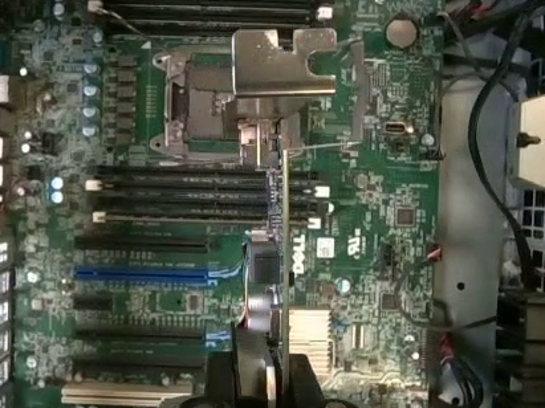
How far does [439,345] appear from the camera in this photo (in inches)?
14.26

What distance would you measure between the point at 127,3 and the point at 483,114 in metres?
0.250

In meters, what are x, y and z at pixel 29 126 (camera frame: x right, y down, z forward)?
(-0.162, -0.052, 0.335)

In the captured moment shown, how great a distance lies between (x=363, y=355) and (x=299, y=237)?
91mm

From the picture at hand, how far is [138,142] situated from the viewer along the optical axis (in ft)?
1.120

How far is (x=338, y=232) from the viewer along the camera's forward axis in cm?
35.5

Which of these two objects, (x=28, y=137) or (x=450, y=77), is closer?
(x=28, y=137)

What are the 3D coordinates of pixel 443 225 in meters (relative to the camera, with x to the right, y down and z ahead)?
(0.117, 0.015, 0.373)

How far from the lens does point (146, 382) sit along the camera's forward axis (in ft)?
1.133

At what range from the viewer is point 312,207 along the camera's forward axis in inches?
13.50

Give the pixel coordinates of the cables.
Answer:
(474, 137)

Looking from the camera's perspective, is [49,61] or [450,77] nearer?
[49,61]

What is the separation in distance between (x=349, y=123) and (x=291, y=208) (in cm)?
6.8

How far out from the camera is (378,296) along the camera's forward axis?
35.8 cm

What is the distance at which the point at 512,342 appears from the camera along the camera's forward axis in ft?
0.996

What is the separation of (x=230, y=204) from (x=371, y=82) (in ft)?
0.406

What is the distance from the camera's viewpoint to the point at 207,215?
344 mm
